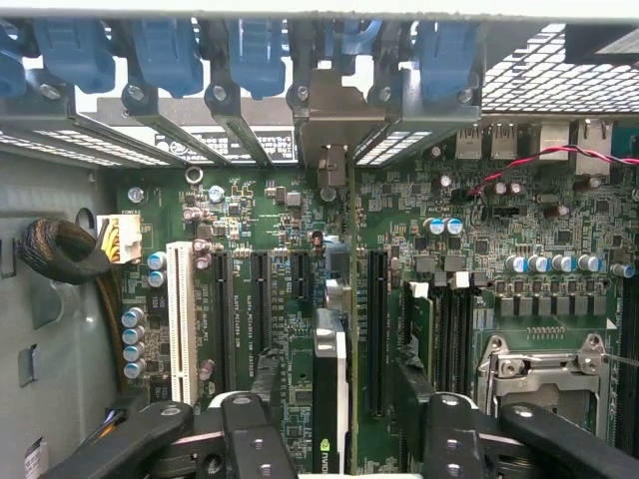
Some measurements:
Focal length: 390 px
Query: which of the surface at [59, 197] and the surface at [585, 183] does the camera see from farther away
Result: the surface at [585, 183]
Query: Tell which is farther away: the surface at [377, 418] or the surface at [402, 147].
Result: the surface at [377, 418]
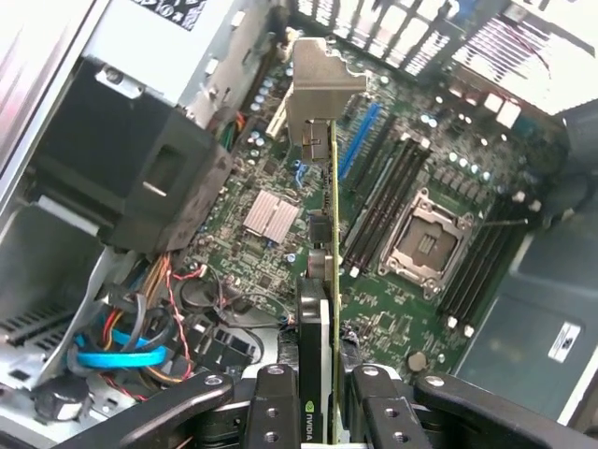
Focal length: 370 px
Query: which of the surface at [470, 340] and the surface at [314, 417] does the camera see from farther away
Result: the surface at [470, 340]
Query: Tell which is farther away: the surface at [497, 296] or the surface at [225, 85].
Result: the surface at [497, 296]
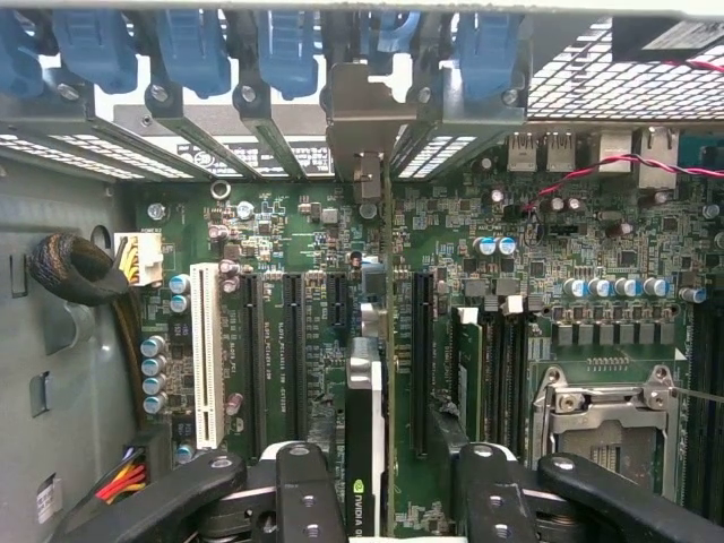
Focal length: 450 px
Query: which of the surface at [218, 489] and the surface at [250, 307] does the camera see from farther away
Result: the surface at [250, 307]
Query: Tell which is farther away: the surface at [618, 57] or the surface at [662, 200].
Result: the surface at [662, 200]
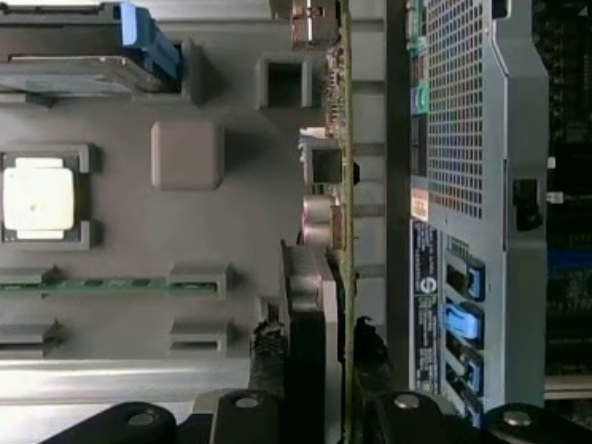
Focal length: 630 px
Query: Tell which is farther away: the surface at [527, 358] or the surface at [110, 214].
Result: the surface at [110, 214]
